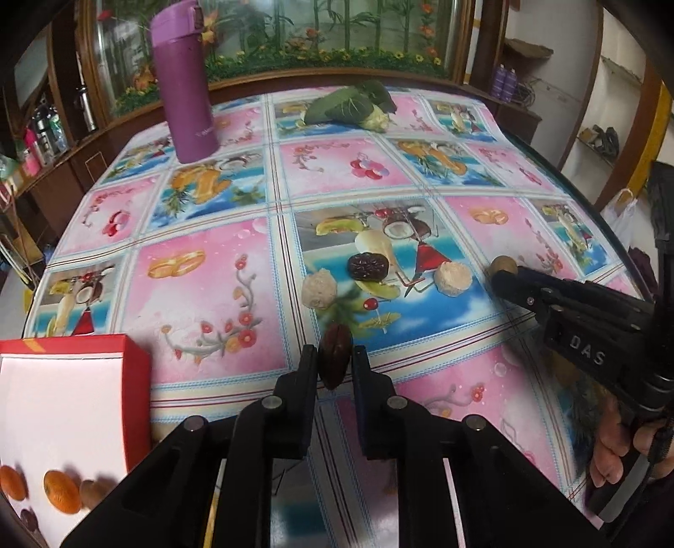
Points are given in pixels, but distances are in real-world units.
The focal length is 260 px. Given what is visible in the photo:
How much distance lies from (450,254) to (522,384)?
0.371 ft

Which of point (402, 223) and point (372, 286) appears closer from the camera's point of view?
point (372, 286)

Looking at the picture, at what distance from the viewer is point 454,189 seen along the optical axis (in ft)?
0.809

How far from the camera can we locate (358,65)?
0.888m

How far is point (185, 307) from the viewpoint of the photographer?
0.157m

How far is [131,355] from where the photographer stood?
0.356ft

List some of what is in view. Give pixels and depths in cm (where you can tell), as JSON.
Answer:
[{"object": "dark red wrinkled date", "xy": [335, 356], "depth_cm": 12.0}, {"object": "red white-lined box", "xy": [63, 405]}]

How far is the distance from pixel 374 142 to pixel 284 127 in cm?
14.3

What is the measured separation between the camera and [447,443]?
0.211 ft

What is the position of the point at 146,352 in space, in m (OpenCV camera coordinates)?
(-0.118, 0.042, 0.128)

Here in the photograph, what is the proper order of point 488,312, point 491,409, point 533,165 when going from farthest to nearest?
point 533,165 > point 488,312 > point 491,409

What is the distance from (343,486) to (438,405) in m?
0.067

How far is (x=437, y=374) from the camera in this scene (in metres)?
0.136

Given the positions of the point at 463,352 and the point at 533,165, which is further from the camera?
the point at 533,165

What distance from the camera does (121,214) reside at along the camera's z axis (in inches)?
8.62

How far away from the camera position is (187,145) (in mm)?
259

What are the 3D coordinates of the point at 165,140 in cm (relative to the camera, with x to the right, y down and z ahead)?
(-29.5, -25.4, 33.1)

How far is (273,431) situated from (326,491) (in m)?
0.063
